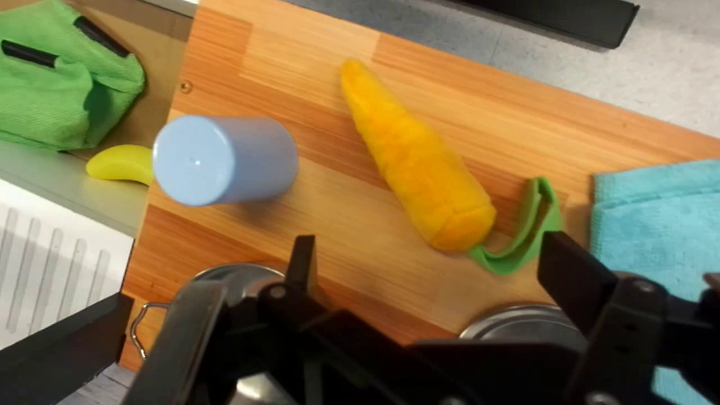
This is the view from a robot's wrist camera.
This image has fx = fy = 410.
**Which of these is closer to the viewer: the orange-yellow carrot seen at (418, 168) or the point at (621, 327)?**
The point at (621, 327)

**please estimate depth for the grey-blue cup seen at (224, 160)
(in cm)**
17.5 centimetres

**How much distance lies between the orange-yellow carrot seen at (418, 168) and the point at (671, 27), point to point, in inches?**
33.6 inches

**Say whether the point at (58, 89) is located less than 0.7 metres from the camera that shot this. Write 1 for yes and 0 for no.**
1

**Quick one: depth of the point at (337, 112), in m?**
0.237 metres

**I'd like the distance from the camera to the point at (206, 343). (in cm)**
9.0 centimetres

